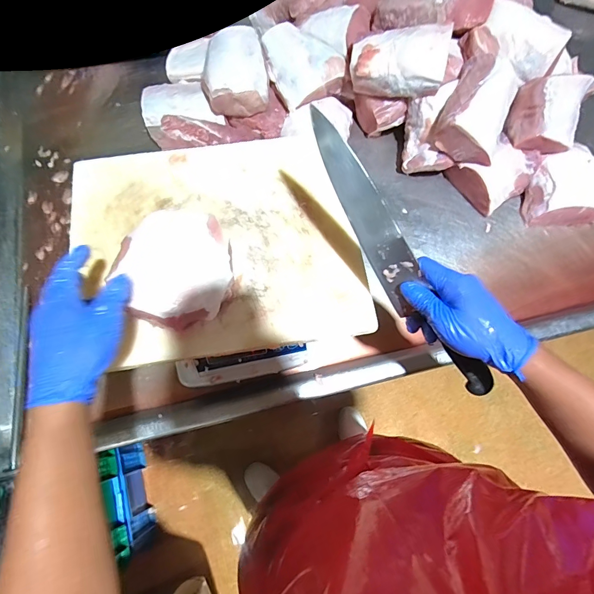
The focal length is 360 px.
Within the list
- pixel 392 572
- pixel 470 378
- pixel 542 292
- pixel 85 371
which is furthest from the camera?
pixel 542 292

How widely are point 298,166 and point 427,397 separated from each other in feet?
3.700

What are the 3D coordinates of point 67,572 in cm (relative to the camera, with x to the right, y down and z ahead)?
(-16.5, 19.8, 26.2)

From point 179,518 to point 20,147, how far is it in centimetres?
120.5

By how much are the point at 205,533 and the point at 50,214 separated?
1.129m

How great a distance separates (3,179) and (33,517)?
70.7 cm

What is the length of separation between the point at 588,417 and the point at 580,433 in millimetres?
17

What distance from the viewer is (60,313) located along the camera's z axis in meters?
0.314

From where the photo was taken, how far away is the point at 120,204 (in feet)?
1.641

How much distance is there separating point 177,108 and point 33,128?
320 mm

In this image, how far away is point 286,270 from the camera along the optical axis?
1.554 ft

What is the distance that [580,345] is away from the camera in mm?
1531

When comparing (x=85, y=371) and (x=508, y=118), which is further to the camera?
(x=508, y=118)

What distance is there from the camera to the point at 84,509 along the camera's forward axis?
0.934ft

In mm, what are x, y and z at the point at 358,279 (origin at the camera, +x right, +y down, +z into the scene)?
(78, -22, 464)

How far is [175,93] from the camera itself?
0.713m

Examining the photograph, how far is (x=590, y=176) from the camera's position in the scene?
2.346 feet

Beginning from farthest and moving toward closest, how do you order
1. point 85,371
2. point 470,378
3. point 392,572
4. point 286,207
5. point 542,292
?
point 542,292 > point 286,207 > point 470,378 > point 85,371 > point 392,572

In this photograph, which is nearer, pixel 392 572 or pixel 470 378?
pixel 392 572

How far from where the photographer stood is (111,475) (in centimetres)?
106.2

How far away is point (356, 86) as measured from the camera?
702 mm

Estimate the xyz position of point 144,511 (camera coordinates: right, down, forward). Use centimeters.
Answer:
(-52.4, 73.6, 124.8)

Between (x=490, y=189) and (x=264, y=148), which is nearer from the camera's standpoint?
(x=264, y=148)
